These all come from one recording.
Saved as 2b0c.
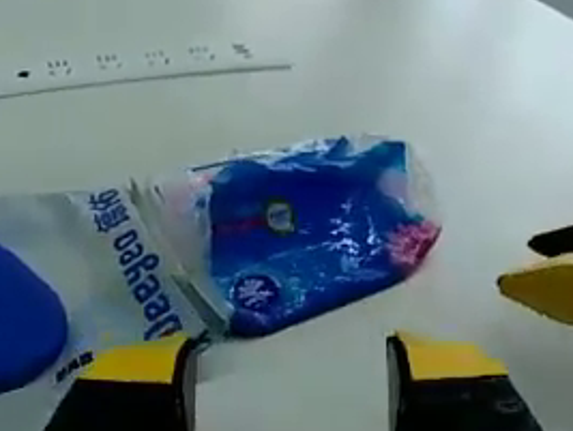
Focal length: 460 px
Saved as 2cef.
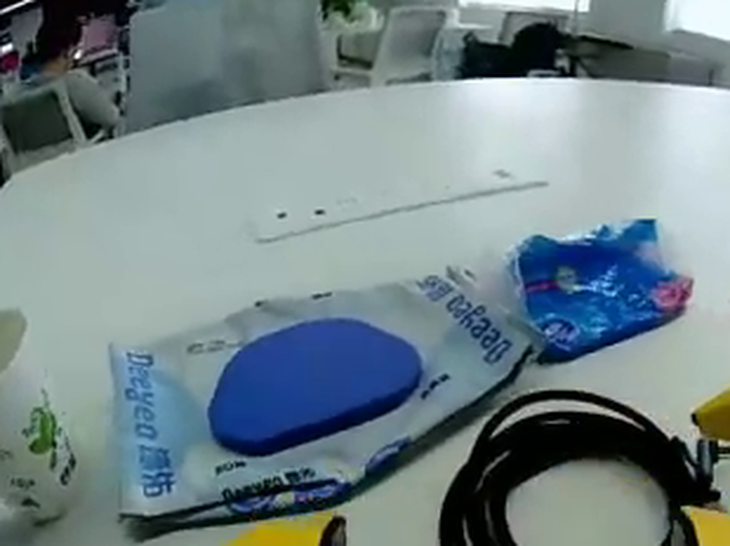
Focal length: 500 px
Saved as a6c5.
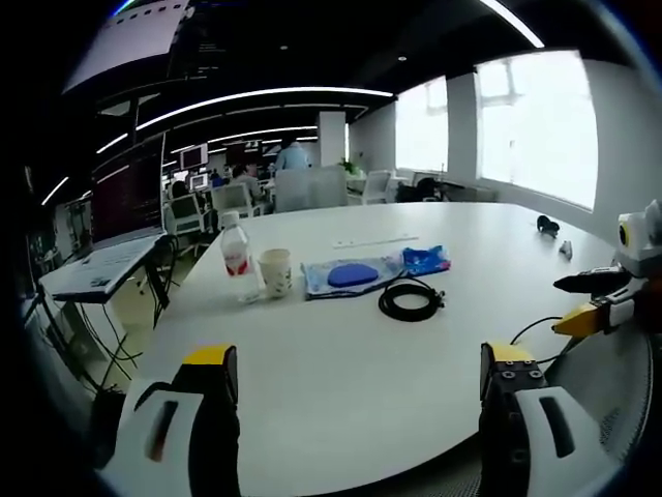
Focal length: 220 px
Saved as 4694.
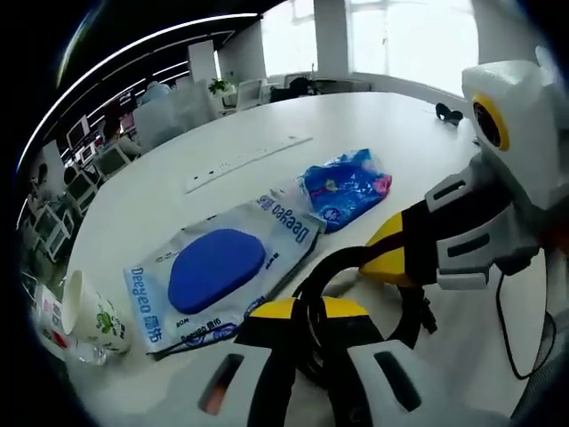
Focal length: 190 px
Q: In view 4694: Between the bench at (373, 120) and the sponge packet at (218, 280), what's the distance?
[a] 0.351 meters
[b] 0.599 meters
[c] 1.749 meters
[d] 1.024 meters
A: b
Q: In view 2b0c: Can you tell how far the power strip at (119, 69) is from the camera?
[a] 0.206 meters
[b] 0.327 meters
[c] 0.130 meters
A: b
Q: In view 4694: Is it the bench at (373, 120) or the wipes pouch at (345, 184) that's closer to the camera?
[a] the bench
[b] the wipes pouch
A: b
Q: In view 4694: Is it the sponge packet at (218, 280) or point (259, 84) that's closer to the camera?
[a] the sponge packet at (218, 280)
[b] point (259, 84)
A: a
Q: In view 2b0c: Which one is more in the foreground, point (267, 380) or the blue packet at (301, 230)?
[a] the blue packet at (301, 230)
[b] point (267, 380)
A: b
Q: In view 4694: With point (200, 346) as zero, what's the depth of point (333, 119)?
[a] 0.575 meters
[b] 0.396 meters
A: b
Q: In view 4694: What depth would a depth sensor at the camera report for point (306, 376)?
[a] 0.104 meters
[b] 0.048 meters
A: a
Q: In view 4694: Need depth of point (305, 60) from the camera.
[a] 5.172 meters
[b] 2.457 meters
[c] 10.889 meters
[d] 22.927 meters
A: b
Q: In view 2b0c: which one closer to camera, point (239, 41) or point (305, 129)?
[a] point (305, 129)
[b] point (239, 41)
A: a
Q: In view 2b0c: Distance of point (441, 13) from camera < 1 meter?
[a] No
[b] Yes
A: b
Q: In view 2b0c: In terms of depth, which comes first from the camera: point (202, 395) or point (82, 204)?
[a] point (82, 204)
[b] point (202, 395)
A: b
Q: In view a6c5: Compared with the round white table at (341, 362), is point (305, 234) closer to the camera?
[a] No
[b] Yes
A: a
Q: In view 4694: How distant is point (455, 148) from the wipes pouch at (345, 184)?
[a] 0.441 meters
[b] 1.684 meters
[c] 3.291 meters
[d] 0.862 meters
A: a
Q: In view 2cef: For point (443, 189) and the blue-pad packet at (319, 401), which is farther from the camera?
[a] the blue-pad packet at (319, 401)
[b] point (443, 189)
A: b
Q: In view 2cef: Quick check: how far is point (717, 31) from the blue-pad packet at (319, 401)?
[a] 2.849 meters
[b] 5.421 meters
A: a
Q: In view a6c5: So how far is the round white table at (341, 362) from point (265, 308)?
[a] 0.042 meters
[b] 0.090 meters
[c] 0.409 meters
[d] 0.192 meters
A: d
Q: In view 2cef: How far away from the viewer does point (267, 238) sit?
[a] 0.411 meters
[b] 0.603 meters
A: a
